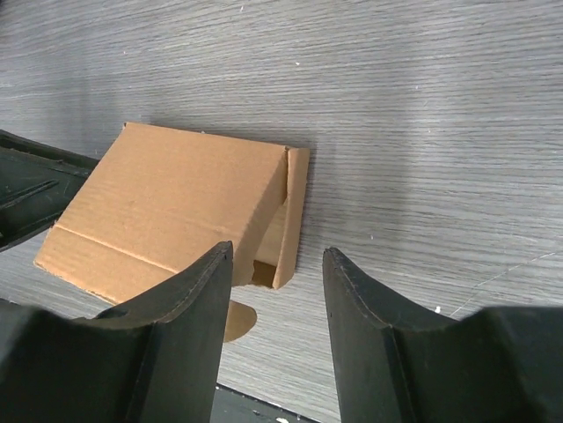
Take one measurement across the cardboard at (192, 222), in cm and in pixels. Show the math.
Physical size ≈ 14.0 cm
Opposite edges: (69, 204), (298, 239)
Size in pixels = √((298 - 69)² + (239 - 204)²) = 232 px
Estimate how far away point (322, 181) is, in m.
0.207
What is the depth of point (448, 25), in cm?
16.7
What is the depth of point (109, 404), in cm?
5.2
